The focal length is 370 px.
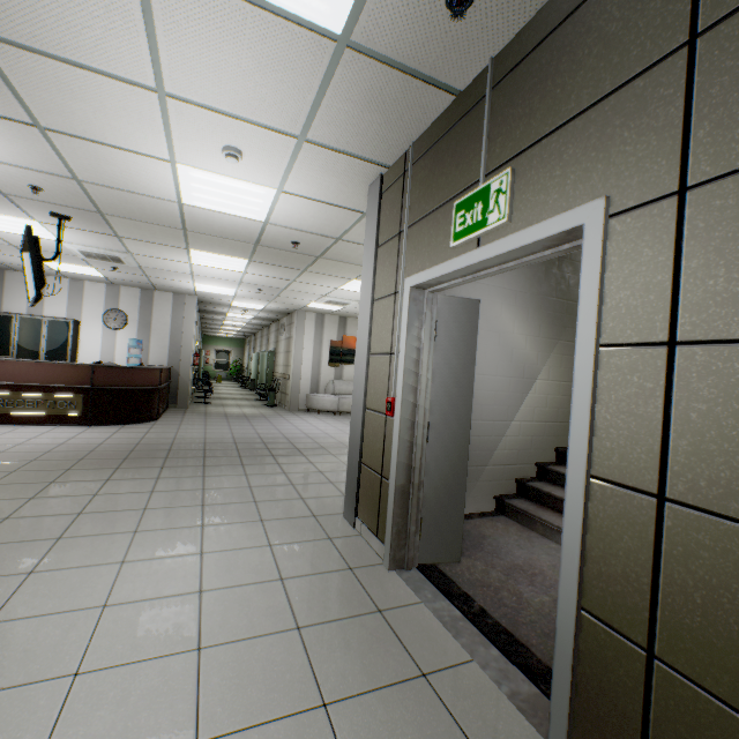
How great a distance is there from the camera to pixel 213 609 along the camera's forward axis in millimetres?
2150

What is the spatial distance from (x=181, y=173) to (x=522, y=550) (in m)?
4.81

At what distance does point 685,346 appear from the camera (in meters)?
1.16

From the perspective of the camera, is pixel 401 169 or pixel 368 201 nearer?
pixel 401 169

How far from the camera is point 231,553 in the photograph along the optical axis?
2789mm

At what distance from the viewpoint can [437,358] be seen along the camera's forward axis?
2850mm

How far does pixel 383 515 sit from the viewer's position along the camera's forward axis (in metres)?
2.94

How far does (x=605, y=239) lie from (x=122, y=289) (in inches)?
461

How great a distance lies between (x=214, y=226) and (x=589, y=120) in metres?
4.81

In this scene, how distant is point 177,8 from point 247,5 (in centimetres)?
39

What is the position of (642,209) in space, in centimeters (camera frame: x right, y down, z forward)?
(97, -57, 131)

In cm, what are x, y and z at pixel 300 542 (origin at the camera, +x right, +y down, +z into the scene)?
(-57, 143, 306)

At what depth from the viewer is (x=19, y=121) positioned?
308 centimetres

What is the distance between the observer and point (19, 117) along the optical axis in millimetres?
2996

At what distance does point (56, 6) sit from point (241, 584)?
3503mm

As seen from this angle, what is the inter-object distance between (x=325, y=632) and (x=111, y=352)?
1065cm

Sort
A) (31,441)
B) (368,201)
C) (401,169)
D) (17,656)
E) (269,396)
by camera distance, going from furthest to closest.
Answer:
(269,396) > (31,441) > (368,201) > (401,169) > (17,656)

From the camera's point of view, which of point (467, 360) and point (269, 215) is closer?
point (467, 360)

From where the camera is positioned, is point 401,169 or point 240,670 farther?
point 401,169

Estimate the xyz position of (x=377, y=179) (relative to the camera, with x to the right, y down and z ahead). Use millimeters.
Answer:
(71, -1797, 3496)

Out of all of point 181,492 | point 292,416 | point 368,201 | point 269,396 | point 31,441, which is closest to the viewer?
point 368,201

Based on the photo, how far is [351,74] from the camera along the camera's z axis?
231 cm

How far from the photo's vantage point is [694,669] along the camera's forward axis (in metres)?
1.08
